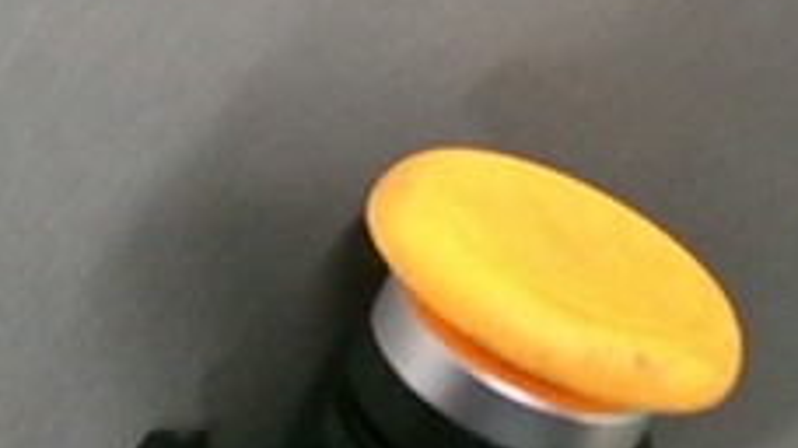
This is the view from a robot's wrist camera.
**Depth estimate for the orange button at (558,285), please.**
Roughly 127 millimetres

